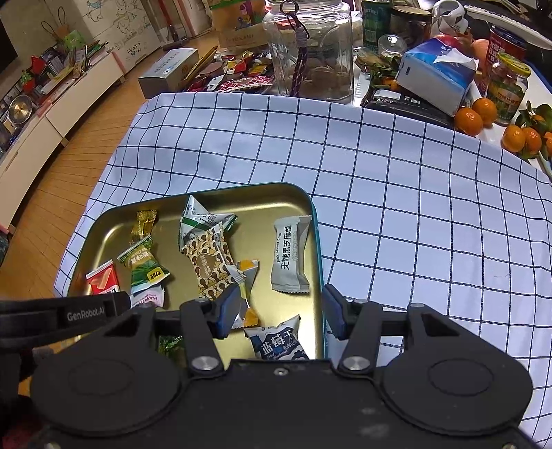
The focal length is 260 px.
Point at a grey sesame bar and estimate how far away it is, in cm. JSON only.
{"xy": [290, 259], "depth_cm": 23.2}
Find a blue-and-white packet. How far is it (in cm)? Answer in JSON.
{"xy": [278, 340], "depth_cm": 19.5}
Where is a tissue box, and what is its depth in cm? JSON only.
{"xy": [435, 76], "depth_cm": 25.8}
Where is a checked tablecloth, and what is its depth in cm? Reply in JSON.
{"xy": [414, 207], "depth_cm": 25.9}
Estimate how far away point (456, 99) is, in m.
0.258
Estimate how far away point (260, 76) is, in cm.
39.3
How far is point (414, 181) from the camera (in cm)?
27.4
